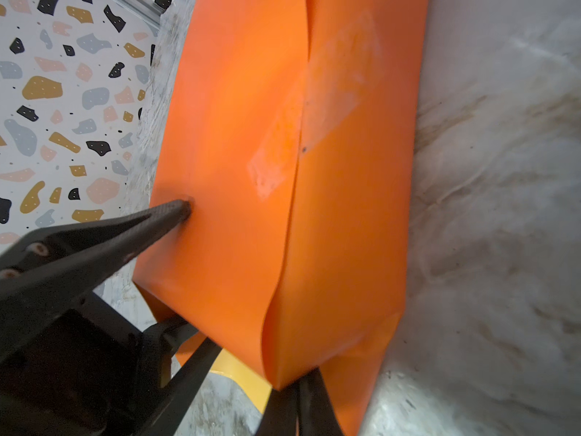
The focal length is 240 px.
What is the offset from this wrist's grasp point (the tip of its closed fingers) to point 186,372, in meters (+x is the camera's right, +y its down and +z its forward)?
(-0.055, 0.022, 0.028)

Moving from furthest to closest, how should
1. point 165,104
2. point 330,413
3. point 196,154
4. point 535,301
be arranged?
point 165,104
point 196,154
point 535,301
point 330,413

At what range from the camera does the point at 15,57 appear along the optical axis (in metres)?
0.477

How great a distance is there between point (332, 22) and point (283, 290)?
75mm

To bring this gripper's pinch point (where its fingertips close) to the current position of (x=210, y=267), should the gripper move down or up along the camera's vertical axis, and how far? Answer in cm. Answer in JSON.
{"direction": "up", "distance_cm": 3.3}

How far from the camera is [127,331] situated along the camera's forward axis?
0.147 metres

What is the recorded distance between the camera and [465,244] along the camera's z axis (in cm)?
10.1

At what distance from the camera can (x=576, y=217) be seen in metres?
0.080

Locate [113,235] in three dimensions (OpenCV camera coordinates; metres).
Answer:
(-0.080, 0.007, 0.113)

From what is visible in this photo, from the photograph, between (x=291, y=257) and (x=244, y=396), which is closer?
(x=291, y=257)

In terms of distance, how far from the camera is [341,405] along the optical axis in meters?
0.102

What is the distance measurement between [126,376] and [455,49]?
0.230 metres

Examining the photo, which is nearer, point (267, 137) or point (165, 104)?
point (267, 137)

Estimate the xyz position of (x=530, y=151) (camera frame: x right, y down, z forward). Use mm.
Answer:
(93, -24, 91)

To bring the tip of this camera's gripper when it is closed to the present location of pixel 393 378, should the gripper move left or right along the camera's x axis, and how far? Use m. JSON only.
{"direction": "right", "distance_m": 0.045}

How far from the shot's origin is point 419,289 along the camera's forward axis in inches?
4.37

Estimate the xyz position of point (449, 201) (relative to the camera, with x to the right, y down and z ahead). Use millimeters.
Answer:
(72, -7, 108)

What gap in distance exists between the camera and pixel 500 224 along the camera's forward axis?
0.094 metres

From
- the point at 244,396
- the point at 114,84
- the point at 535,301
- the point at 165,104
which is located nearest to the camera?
the point at 535,301

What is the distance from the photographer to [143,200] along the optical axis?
443mm

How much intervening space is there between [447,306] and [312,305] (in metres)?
0.070

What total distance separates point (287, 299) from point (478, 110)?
4.44 inches

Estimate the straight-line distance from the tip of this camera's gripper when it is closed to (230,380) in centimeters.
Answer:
13.4

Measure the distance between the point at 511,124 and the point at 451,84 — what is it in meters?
0.033

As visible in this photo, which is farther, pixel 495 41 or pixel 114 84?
pixel 114 84

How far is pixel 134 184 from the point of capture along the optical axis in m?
0.509

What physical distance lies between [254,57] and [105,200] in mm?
660
